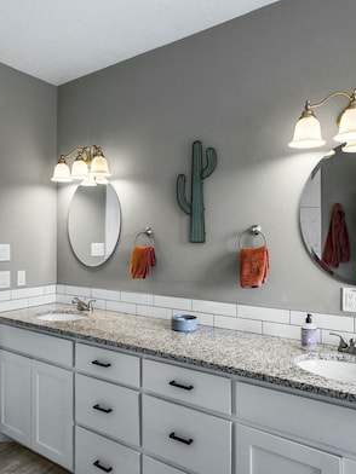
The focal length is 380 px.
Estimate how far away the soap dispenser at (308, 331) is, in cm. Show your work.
Edge pixels: (309, 313), (309, 350)
True size ≈ 17.8 cm
Size in pixels = 350 - 313 = 37 px
Depth = focal length · true size / size in pixels = 380 · 17.8 / 37 = 182.8 cm
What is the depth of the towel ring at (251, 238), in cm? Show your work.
Edge pixels: (238, 241), (267, 242)
True size ≈ 16.5 cm
Size in pixels = √((267 - 238)² + (242 - 241)²) = 29 px
Depth = focal length · true size / size in pixels = 380 · 16.5 / 29 = 216.2 cm
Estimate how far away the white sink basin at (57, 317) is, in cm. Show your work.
Edge pixels: (36, 317), (84, 317)
True size ≈ 34.8 cm
Size in pixels = 84 - 36 = 48 px
Depth = focal length · true size / size in pixels = 380 · 34.8 / 48 = 275.5 cm
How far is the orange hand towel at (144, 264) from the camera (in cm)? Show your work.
Edge pixels: (143, 246), (143, 279)
True size ≈ 21.9 cm
Size in pixels = 279 - 246 = 33 px
Depth = focal length · true size / size in pixels = 380 · 21.9 / 33 = 252.2 cm
